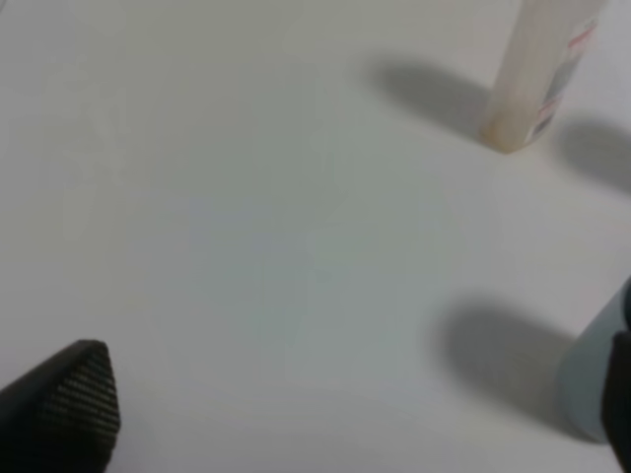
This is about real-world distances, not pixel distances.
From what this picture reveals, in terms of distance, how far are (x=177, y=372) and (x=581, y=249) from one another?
261 mm

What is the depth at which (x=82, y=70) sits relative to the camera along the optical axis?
0.47 m

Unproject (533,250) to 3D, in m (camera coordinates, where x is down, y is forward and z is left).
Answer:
(0.007, 0.385, -0.136)

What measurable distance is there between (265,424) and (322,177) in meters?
0.18

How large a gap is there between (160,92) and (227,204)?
12.9 centimetres

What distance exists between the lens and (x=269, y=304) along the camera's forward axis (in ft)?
1.14

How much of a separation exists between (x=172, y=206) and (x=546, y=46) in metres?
0.26

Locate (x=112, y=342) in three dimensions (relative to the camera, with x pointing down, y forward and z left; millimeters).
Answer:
(56, 326, 113)

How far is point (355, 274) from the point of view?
1.195 ft

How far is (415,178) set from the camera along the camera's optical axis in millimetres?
421

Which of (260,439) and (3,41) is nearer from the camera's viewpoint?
(260,439)

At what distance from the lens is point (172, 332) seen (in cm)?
33.1

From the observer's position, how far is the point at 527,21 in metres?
0.38

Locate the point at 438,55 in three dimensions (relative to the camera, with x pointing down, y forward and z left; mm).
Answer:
(-158, 517, -100)

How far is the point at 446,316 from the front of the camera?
0.35 metres

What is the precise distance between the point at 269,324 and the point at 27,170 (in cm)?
20.1

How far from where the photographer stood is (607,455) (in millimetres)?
304

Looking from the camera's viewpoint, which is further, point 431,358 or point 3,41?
point 3,41

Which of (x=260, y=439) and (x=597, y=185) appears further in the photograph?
(x=597, y=185)

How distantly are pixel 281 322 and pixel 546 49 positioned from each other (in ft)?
0.79

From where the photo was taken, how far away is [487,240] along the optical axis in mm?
388
